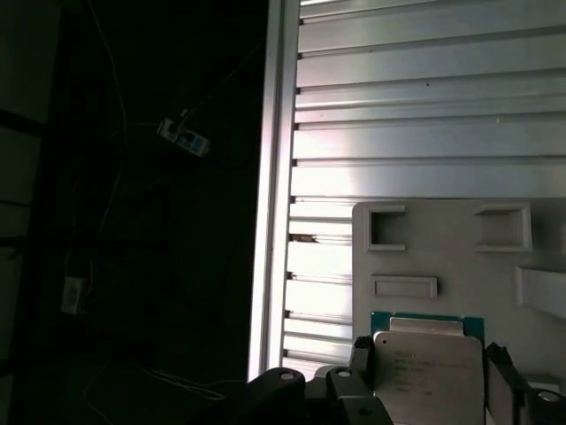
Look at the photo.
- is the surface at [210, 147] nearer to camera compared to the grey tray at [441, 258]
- Nope.
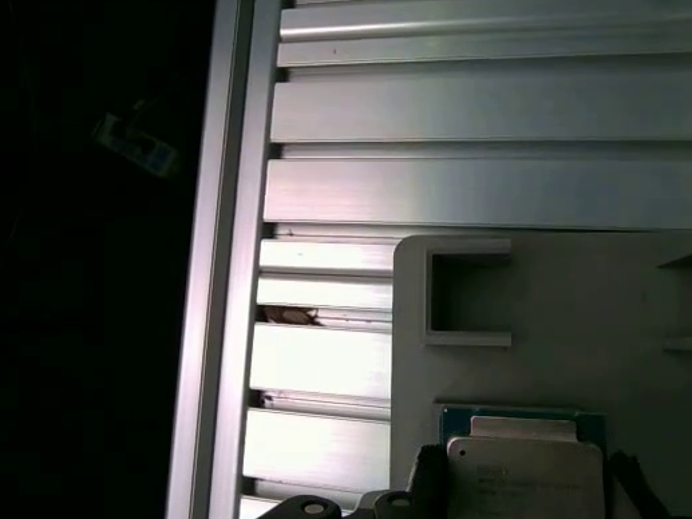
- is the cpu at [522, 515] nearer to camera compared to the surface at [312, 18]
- Yep.
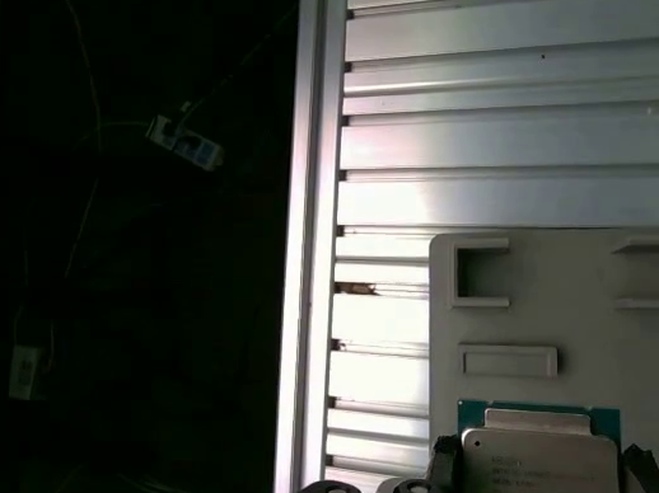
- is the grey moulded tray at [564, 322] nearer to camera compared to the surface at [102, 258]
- Yep.
